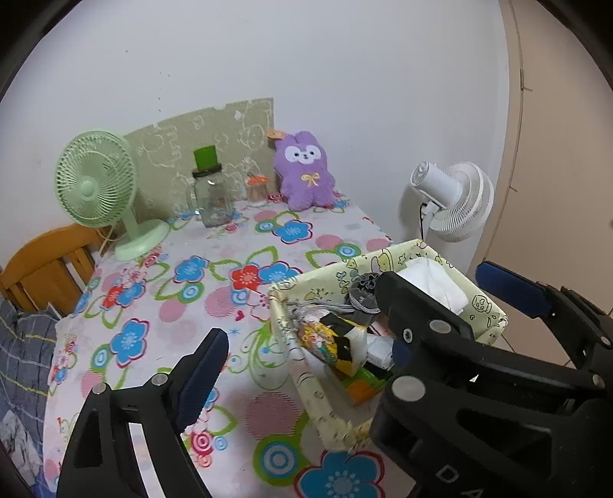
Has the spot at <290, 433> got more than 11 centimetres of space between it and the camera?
yes
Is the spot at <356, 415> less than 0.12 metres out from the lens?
no
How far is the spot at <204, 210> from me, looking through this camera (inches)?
About 19 inches.
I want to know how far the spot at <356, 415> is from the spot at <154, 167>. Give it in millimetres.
Approximately 706 millimetres.
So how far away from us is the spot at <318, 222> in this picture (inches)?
The depth is 20 inches.
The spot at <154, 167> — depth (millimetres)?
Its depth is about 508 millimetres.
